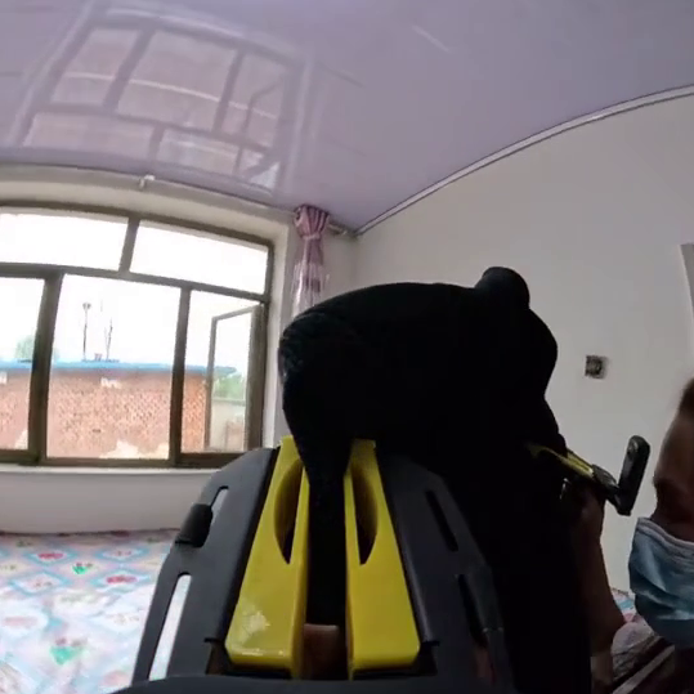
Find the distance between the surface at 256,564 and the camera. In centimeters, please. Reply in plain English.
Relative to the camera, the surface at 256,564 sits at a depth of 7 cm.

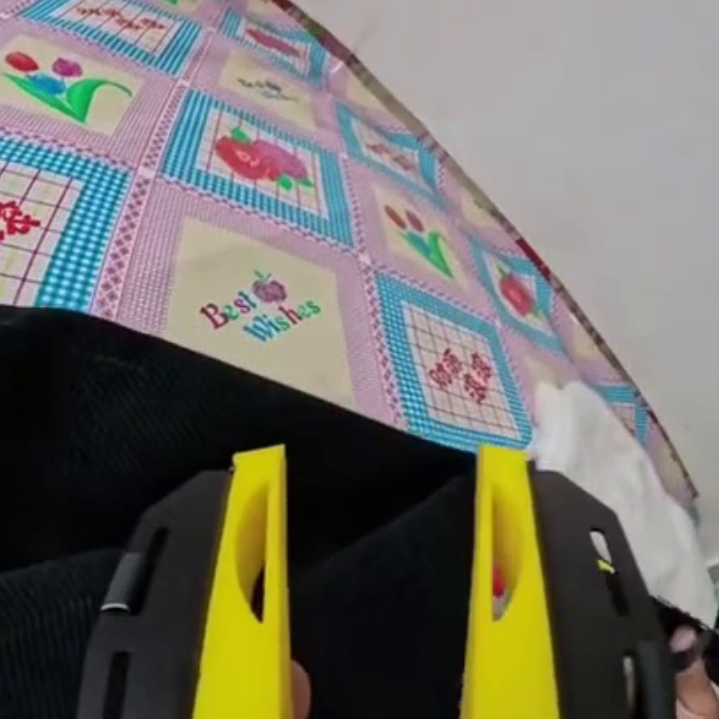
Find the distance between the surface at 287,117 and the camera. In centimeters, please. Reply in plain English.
Relative to the camera, the surface at 287,117 sits at a depth of 69 cm.

